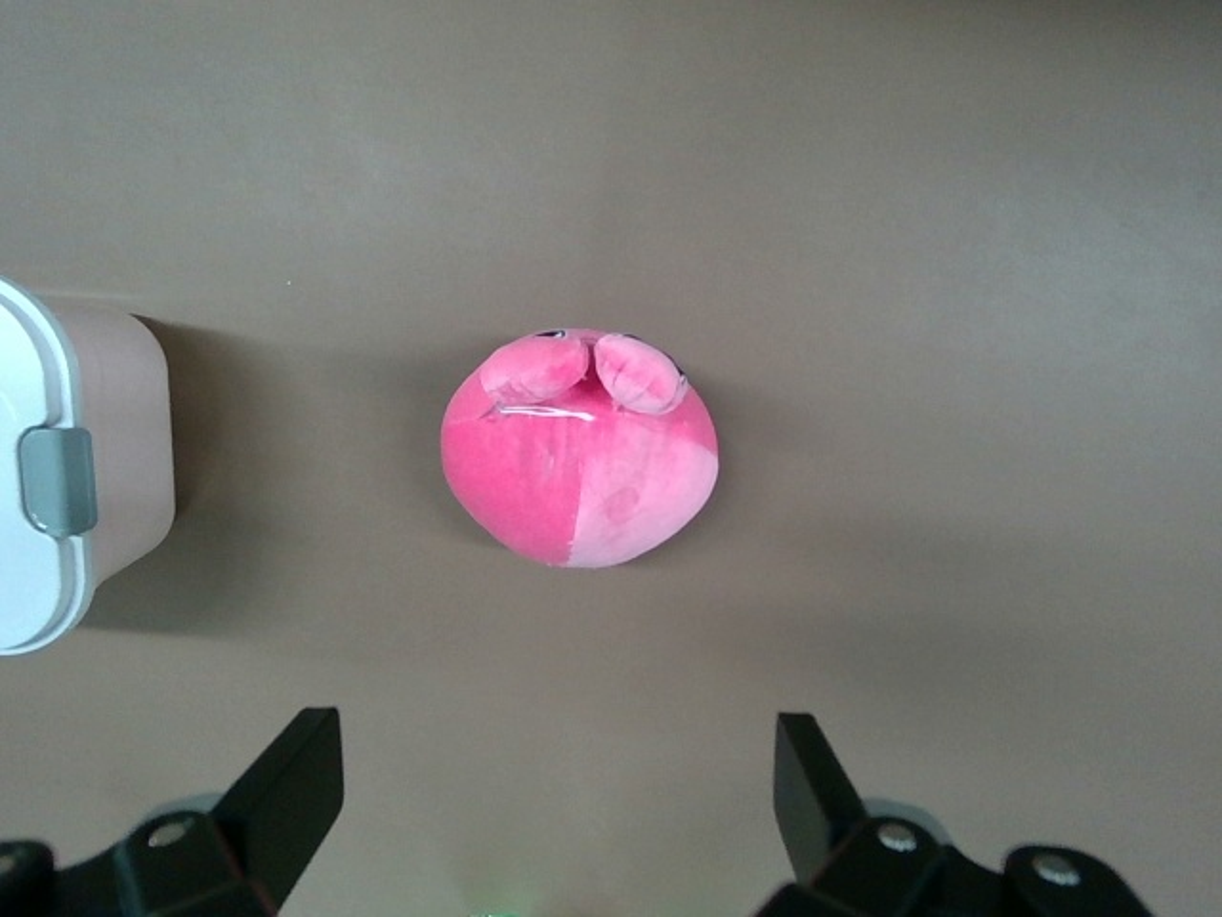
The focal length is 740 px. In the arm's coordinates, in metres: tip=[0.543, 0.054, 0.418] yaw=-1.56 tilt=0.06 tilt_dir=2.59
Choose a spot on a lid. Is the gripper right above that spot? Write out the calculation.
Lid: pixel (48, 497)
Where the gripper would land: (609, 481)
Gap right in the image ≈ -0.339 m
Gap up in the image ≈ -0.006 m
Image right, in the arm's axes = (cos(yaw), sin(yaw)) = (cos(-1.56), sin(-1.56)) = (0.011, -1.000)
Image up, in the arm's axes = (-sin(yaw), cos(yaw)) = (1.000, 0.011)
Move = gap right × image right + gap up × image up = -0.339 × (0.011, -1.000) + (-0.006) × (1.000, 0.011) = (-0.010, 0.339) m
Target = tip + move = (0.543, 0.054) + (-0.010, 0.339) = (0.533, 0.393) m
Length of the move = √((-0.010)² + 0.339²) = 0.339 m
Lined up (within 0.02 m)? 0.339 ≥ 0.02, so no
